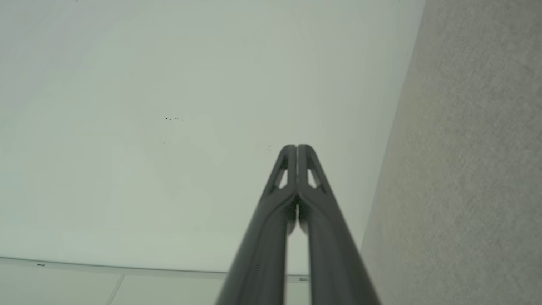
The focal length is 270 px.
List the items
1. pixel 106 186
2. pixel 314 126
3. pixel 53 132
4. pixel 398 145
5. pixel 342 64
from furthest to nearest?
pixel 106 186 > pixel 53 132 > pixel 314 126 > pixel 342 64 > pixel 398 145

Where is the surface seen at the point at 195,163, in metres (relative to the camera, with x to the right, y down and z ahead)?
(-0.220, 0.030, 0.819)

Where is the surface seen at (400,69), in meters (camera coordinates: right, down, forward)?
(0.289, -0.186, 0.573)

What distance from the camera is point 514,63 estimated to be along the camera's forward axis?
0.16 metres

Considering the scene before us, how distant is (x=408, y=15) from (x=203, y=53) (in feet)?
1.45

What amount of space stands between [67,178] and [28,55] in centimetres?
41.2

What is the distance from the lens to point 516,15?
15.3 centimetres

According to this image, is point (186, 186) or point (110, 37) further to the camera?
point (186, 186)

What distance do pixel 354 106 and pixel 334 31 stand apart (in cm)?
18.8

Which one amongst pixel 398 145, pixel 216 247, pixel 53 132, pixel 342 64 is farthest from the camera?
pixel 216 247

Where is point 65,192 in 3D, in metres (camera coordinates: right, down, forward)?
(-0.688, 0.132, 0.959)

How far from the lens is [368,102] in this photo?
2.088 feet

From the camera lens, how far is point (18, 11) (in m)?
0.59

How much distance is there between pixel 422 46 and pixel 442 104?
93 mm

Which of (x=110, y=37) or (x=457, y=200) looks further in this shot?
(x=110, y=37)

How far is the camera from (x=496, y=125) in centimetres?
17.5

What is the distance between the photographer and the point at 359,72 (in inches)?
23.37

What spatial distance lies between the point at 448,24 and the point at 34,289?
1.34 metres

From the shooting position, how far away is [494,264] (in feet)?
0.59

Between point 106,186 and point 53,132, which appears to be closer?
point 53,132

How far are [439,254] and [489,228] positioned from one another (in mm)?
80

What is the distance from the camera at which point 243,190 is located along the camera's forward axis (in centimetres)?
87.5

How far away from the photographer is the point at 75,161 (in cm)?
86.0
